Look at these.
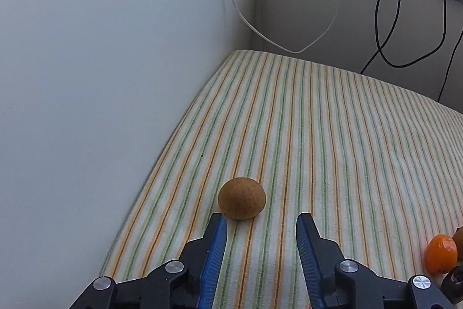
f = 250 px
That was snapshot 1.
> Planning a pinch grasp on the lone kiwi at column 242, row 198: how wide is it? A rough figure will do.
The physical width of the lone kiwi at column 242, row 198 comes out to 3cm.
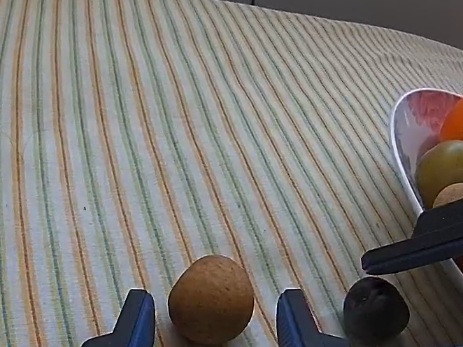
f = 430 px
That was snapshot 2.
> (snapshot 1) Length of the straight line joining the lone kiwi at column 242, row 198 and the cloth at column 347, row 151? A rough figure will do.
The Euclidean distance from the lone kiwi at column 242, row 198 to the cloth at column 347, row 151 measures 10cm.
